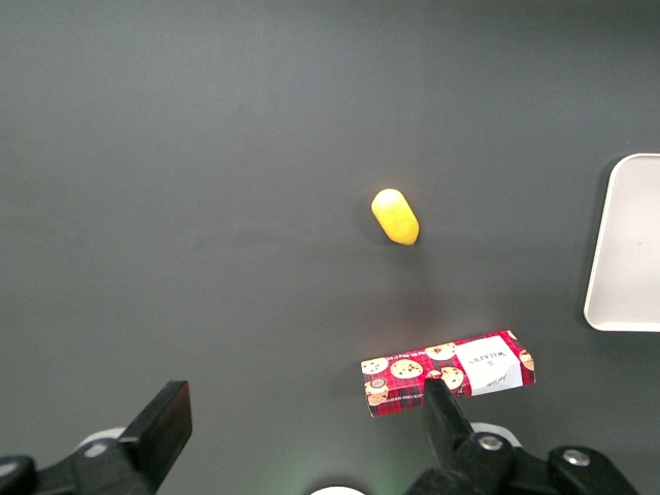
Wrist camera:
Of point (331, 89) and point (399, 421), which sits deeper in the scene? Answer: point (399, 421)
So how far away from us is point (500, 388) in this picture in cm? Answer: 54.3
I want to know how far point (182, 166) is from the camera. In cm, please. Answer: 56.4
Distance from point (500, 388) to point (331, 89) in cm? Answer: 46.6
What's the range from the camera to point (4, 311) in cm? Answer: 56.9
